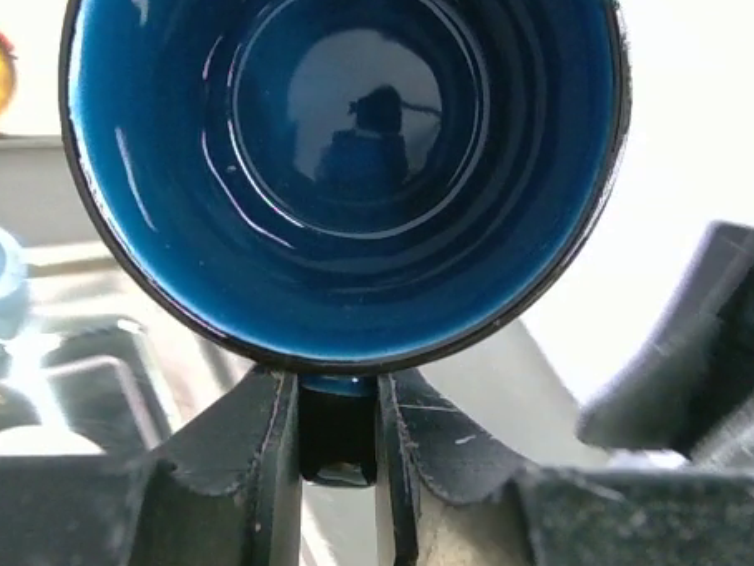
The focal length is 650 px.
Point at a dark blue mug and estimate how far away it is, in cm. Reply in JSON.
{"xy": [347, 73], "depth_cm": 14.6}
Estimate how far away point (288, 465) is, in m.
0.088
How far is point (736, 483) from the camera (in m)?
0.033
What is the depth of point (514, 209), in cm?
12.3
